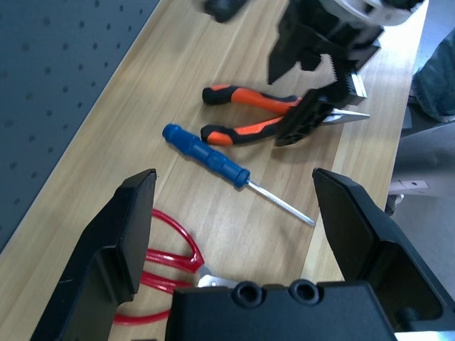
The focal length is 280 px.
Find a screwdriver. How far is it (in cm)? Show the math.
Location: (187, 142)
Edge pixels: (164, 128), (313, 226)
Size in the image = √((313 - 164)² + (226 - 128)²) = 178 px
True size ≈ 16.1 cm
Depth = focal length · true size / size in the image = 280 · 16.1 / 178 = 25.3 cm
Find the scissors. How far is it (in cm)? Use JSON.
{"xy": [192, 264], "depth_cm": 23.1}
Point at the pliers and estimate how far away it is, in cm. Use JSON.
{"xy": [218, 135], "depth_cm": 26.2}
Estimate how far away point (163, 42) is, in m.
0.308
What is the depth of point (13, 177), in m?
0.222
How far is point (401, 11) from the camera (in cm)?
16.4
